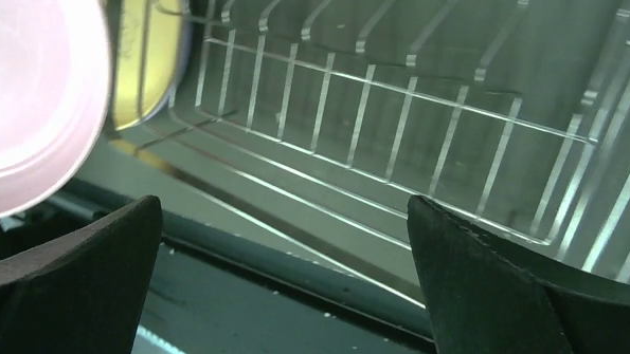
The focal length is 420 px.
Q: Scanning sideways across the image, starting from which edge, left or right, would the pink plate at <32, 37> turn up later?
A: Right
Q: To get the pink plate at <32, 37> out of the picture by the longest sideways route, do I slide it left or right?
A: Right
